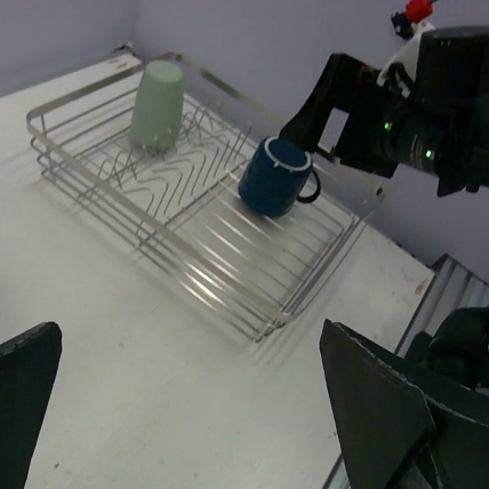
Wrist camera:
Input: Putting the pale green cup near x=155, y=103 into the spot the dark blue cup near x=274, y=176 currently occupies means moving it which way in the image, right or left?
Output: right
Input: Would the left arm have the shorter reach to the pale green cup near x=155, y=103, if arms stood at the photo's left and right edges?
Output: yes
